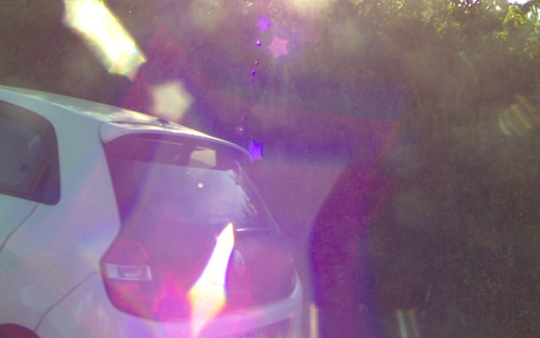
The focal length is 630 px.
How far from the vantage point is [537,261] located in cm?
498

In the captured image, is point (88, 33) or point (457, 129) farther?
point (88, 33)

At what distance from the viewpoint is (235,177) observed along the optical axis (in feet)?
10.8

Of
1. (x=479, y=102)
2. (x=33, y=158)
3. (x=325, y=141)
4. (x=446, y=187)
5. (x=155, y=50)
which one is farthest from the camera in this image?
(x=155, y=50)

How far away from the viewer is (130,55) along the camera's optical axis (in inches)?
345

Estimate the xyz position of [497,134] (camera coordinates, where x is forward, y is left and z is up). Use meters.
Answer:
(5.51, -1.95, 0.30)

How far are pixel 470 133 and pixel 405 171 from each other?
2.30ft

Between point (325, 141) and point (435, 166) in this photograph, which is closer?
point (435, 166)

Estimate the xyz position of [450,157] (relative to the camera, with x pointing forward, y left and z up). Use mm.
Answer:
(5422, -1525, 102)

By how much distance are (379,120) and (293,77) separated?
1.46 meters

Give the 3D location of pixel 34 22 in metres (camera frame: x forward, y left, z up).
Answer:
(7.97, 3.09, 1.84)

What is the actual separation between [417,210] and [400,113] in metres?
1.20

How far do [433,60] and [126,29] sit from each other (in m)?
4.17

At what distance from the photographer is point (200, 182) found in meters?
3.03

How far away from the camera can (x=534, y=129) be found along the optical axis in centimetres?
572

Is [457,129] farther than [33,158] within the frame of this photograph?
Yes

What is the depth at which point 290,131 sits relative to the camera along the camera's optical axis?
617cm

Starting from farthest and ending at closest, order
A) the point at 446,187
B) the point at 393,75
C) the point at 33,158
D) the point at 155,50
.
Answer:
the point at 155,50 → the point at 393,75 → the point at 446,187 → the point at 33,158

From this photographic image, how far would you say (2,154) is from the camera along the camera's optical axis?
281 centimetres

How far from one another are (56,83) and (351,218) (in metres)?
4.31

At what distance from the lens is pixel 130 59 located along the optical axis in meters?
8.74

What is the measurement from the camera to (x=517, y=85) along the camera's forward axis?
6.74m

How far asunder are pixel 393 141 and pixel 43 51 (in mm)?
5390
